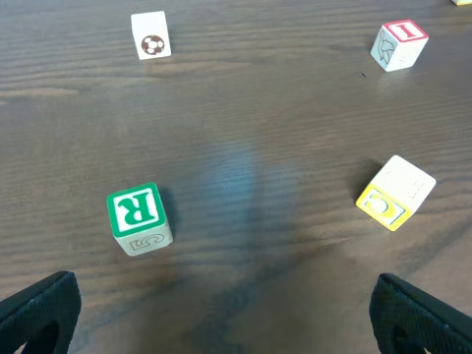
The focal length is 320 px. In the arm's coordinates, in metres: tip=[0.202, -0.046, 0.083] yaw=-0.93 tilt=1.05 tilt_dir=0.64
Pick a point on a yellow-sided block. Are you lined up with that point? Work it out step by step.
Yellow-sided block: pixel (387, 210)
Going straight down, the gripper lands at: (221, 337)
Error right in the picture ~ 0.104 m
Error up in the picture ~ 0.069 m
Picture right, in the arm's axes = (cos(yaw), sin(yaw)) = (cos(-0.93), sin(-0.93)) = (0.598, -0.802)
Picture up, in the arm's axes = (-sin(yaw), cos(yaw)) = (0.802, 0.598)
Move = error right * picture right + error up * picture up = 0.104 * (0.598, -0.802) + 0.069 * (0.802, 0.598) = (0.118, -0.042) m
New position = tip + move = (0.202, -0.046) + (0.118, -0.042) = (0.320, -0.088) m
Length of the move = sqrt(0.118**2 + (-0.042)**2) = 0.125 m
Lined up (within 0.02 m)? 0.125 >= 0.02, so no
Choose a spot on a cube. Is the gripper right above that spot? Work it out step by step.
Cube: pixel (402, 37)
Going straight down, the gripper lands at: (221, 337)
Error right in the picture ~ 0.154 m
Error up in the picture ~ 0.226 m
Picture right, in the arm's axes = (cos(yaw), sin(yaw)) = (cos(-0.93), sin(-0.93)) = (0.598, -0.802)
Picture up, in the arm's axes = (-sin(yaw), cos(yaw)) = (0.802, 0.598)
Move = error right * picture right + error up * picture up = 0.154 * (0.598, -0.802) + 0.226 * (0.802, 0.598) = (0.273, 0.012) m
New position = tip + move = (0.202, -0.046) + (0.273, 0.012) = (0.475, -0.034) m
Length of the move = sqrt(0.273**2 + 0.012**2) = 0.273 m
Lined up (within 0.02 m)? 0.273 >= 0.02, so no
